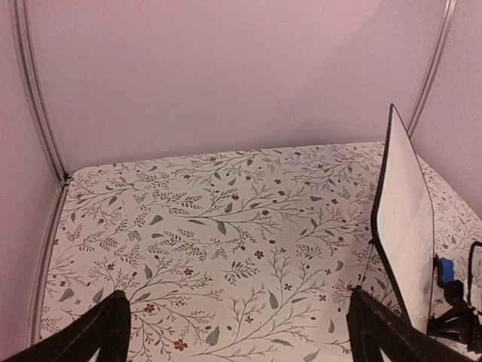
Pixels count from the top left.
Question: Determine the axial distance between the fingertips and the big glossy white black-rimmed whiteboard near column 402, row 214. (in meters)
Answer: Around 0.180m to go.

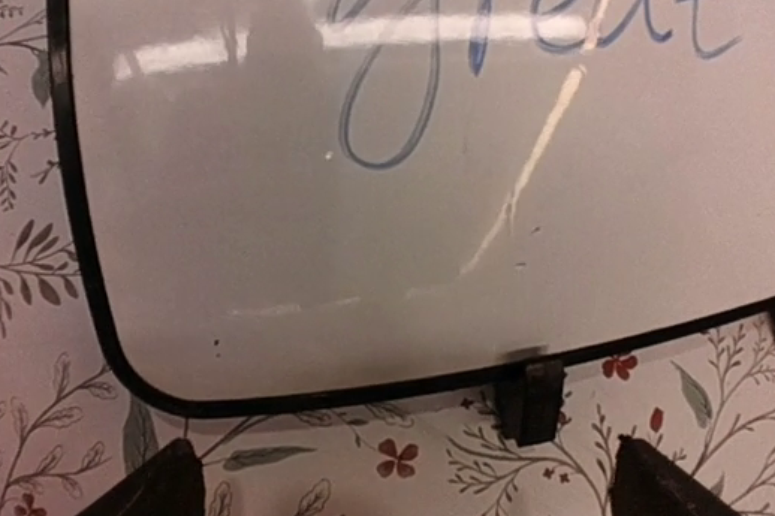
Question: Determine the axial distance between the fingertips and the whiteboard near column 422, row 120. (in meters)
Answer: Around 0.055m to go.

